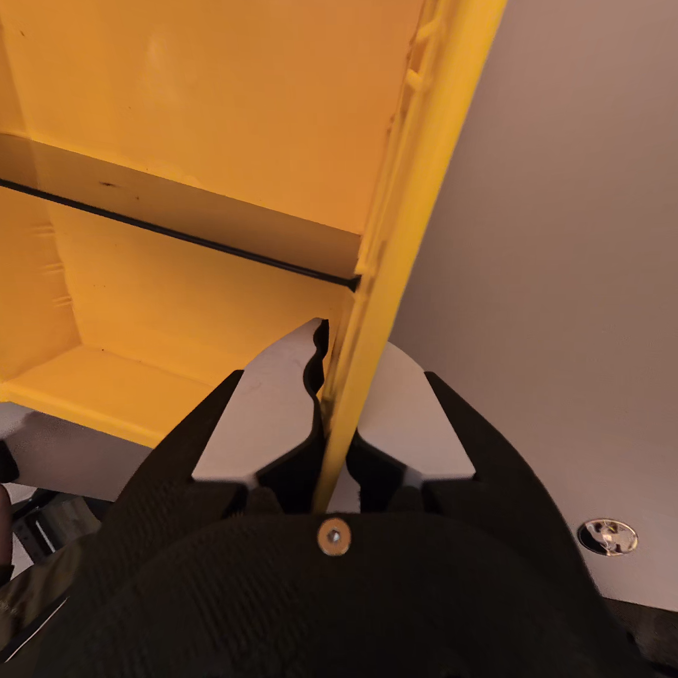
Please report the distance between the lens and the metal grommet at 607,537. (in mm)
209

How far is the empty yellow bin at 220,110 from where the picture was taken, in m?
0.133

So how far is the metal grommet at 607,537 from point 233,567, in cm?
29.1

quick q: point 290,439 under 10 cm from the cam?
Yes

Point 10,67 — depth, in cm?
13.6

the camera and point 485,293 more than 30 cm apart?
No

